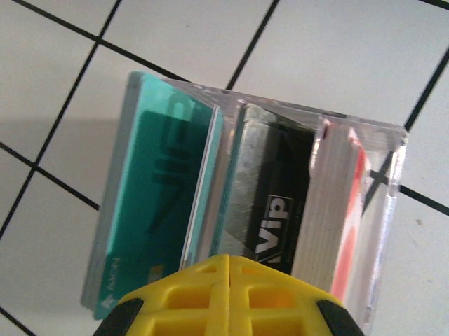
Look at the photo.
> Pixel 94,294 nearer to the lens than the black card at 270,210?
Yes
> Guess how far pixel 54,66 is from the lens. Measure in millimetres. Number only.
197
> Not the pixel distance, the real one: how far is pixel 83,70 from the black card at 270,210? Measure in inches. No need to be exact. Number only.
6
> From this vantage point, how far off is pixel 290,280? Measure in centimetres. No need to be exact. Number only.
7
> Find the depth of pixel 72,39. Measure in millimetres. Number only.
195
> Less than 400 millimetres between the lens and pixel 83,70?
Yes
